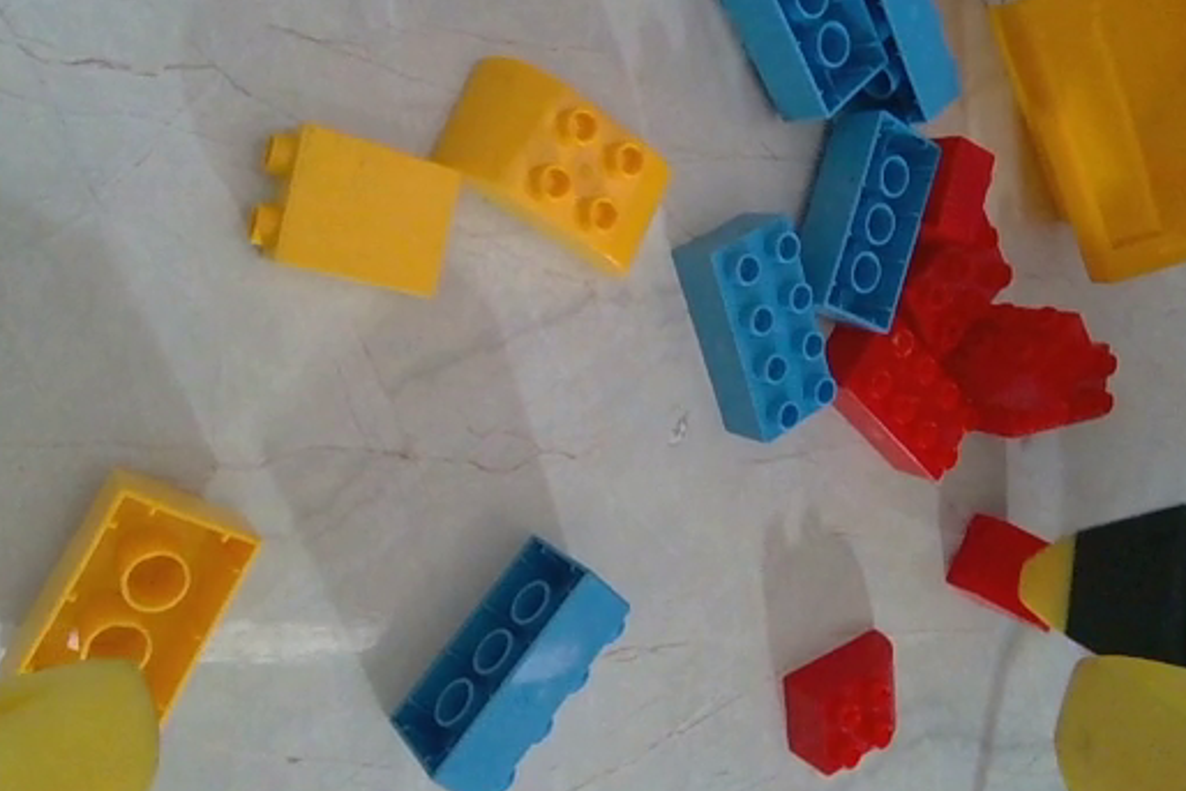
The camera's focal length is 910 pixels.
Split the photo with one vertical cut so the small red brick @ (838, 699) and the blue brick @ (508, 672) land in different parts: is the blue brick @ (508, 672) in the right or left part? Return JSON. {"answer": "left"}
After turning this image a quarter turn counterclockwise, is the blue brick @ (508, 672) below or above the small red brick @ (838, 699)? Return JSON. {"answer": "below"}
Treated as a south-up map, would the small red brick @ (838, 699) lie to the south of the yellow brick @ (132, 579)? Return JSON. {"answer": "no"}
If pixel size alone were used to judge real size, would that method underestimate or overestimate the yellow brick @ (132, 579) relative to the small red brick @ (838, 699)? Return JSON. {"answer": "overestimate"}
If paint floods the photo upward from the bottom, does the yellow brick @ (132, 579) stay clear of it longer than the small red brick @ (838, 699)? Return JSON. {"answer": "yes"}
